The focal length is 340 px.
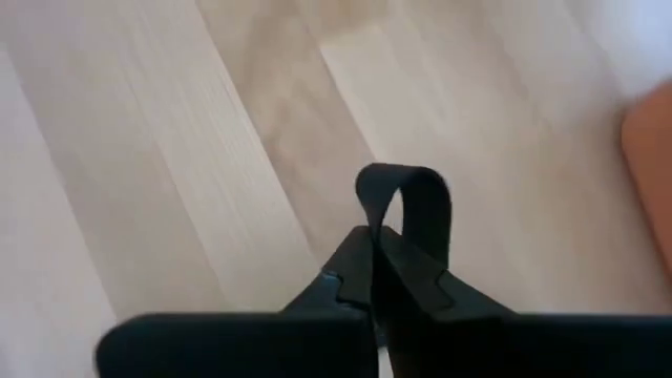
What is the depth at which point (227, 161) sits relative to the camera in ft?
0.555

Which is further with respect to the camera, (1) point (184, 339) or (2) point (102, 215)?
(2) point (102, 215)

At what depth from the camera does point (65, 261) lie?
0.516 feet

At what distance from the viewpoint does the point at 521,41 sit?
0.190 meters

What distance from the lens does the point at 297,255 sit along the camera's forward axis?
0.165 meters

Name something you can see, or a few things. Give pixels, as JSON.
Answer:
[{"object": "black band", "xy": [413, 210]}]

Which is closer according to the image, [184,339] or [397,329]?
[184,339]

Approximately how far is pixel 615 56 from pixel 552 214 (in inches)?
4.01

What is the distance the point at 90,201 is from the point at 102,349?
156 millimetres

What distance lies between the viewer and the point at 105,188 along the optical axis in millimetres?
163

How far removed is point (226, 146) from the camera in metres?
0.170

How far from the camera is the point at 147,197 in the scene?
0.164m

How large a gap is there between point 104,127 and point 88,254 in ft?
0.202

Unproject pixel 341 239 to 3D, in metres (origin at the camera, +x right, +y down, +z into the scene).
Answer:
(0.003, 0.025, 0.167)

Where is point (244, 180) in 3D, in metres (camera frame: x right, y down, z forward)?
(-0.045, -0.004, 0.168)

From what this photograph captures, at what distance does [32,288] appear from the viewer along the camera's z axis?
15.5 centimetres

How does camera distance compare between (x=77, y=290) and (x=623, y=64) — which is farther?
(x=623, y=64)

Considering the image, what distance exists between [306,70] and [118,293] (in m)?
0.141
